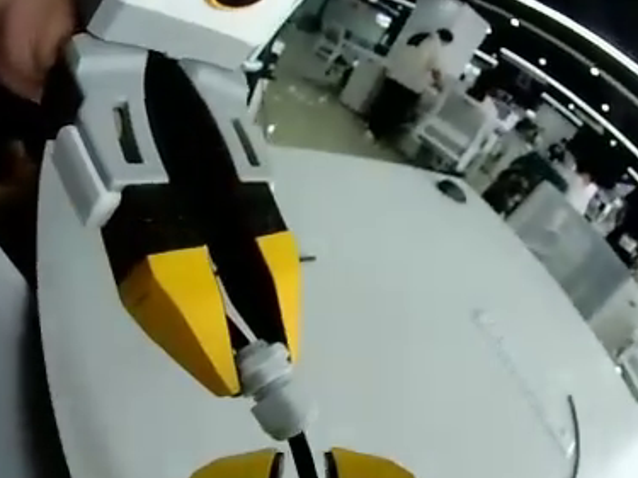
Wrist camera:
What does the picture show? A gripper with yellow-tipped jaws holds a small pale fitting with a dark cable above a white table, with people and equipment in the background.
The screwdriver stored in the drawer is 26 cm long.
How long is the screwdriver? 26 cm
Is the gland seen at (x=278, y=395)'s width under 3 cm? Yes.
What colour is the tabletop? White
